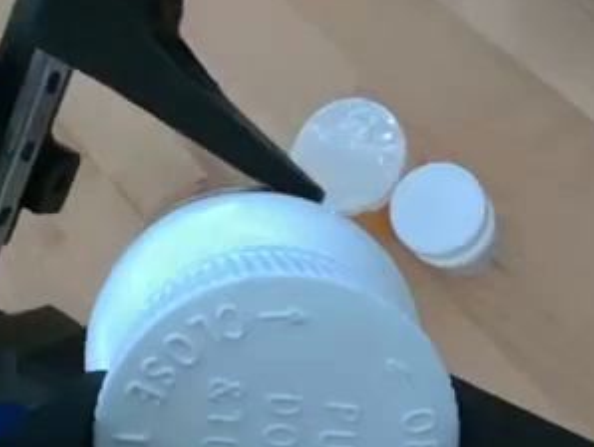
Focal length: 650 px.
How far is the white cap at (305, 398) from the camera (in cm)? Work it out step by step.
Actual span: about 4.8 cm
Edges: (95, 414), (451, 388)
Span in pixels = sqrt((451 - 95)^2 + (414 - 388)^2) = 357 px
Depth = focal length * actual span / span in pixels = 650 * 4.8 / 357 = 8.7 cm
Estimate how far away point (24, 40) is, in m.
0.167
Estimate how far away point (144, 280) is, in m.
0.105
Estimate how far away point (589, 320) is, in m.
0.261
